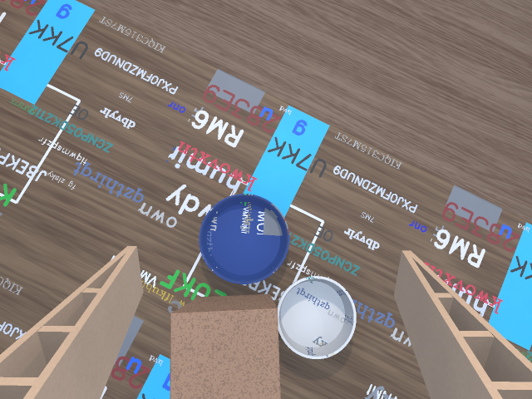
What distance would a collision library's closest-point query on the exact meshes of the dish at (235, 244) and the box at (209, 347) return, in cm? approximately 1.2cm
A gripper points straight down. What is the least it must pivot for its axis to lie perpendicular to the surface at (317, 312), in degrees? approximately 0°
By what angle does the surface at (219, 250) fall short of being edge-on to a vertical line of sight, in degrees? approximately 90°
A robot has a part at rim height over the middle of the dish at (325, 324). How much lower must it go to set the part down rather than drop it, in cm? approximately 2.7cm
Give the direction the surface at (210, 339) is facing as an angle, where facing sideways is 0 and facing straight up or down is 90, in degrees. approximately 90°
